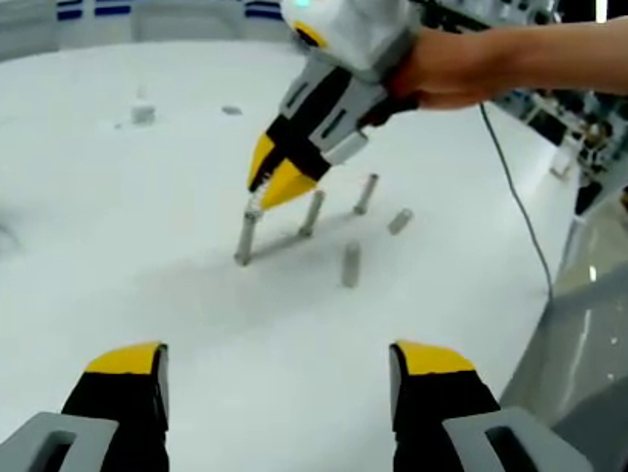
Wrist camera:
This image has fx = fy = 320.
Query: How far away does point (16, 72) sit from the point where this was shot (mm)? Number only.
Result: 474
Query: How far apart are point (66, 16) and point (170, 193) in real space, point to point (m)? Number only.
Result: 1.917
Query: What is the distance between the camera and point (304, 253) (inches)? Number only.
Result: 13.6
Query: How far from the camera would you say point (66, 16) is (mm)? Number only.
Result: 1150
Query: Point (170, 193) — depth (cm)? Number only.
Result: 35.0
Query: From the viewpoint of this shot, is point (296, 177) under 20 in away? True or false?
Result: True
